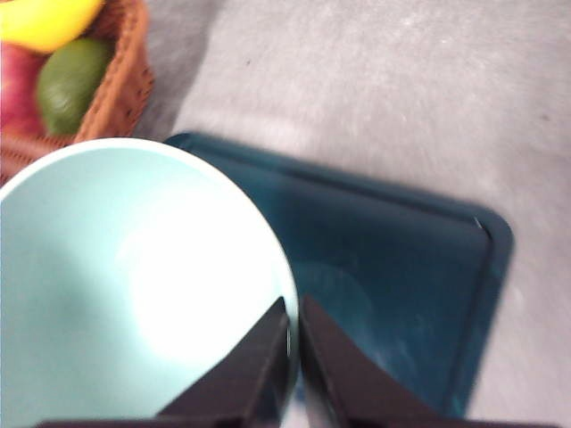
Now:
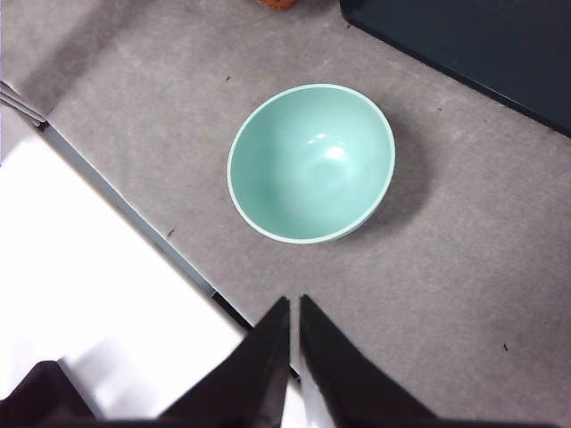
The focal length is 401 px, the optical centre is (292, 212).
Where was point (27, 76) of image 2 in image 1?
out of view
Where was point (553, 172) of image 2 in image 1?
out of view
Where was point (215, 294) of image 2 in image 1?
out of view
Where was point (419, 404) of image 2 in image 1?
on the gripper
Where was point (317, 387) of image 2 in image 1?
on the gripper
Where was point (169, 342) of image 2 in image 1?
out of view
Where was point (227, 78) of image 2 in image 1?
out of view
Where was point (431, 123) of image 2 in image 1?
out of view
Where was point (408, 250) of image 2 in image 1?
out of view
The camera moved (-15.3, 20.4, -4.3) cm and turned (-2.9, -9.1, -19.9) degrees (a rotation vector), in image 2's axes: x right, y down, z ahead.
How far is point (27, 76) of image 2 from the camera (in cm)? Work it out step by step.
Match in image 1: out of view, so can't triangulate
Estimated depth ~ 47.0 cm
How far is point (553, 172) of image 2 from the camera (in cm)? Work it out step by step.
Match in image 1: out of view, so can't triangulate
Estimated depth ~ 28.4 cm
